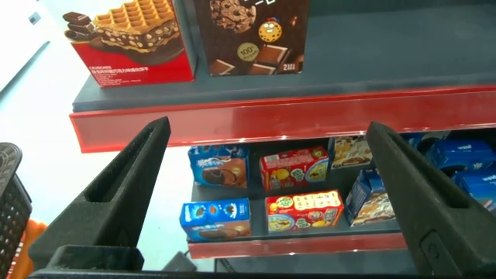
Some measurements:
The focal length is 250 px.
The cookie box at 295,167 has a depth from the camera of 53.3 cm.
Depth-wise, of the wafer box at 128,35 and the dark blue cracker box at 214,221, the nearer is the wafer box.
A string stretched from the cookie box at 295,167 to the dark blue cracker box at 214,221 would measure 19.8 cm.
